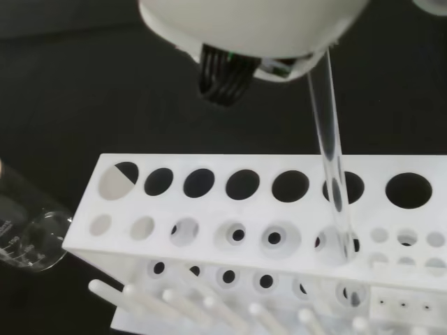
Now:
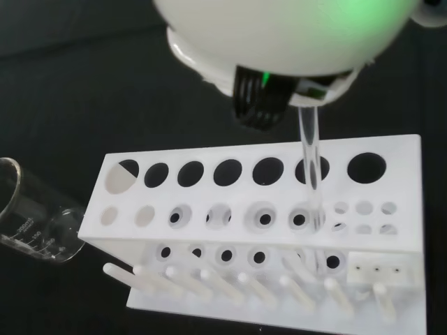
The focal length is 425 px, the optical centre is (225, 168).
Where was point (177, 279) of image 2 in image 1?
[174, 304]
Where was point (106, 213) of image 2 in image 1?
[97, 222]
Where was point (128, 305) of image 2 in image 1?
[112, 326]
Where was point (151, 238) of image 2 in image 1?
[148, 255]
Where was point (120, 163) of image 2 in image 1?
[117, 165]
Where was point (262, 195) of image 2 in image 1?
[283, 214]
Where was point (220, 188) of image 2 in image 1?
[233, 202]
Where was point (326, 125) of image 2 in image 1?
[345, 139]
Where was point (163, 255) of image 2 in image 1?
[155, 271]
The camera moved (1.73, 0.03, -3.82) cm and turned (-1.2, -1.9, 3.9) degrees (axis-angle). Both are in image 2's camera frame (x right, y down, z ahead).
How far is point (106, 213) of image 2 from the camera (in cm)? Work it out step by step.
In image 1: (97, 222)
Lens distortion: small
Without the rotation = (97, 222) rotated by (1.2, 1.9, -3.9) degrees = (116, 221)
Shift in x = 116 - 106 = 10 px
Pixels from centre = 116 - 225 = -109 px
Depth = (focal length * move right - pixels from centre * move ahead) / shift = (425 * 1.73 - (-109) * (-3.82)) / 10 = (735.25 - 416.38) / 10 = 318.87 / 10 = 31.9 cm
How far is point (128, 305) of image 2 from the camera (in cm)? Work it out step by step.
In image 1: (112, 326)
Lens distortion: small
Without the rotation = (112, 326) rotated by (1.2, 1.9, -3.9) degrees = (138, 321)
Shift in y = 321 - 305 = 16 px
Pixels from centre = 321 - 168 = 153 px
Depth = (focal length * move down - pixels from centre * move ahead) / shift = (425 * 0.03 - 153 * (-3.82)) / 16 = (12.75 - (-584.46)) / 16 = 597.21 / 16 = 37.3 cm
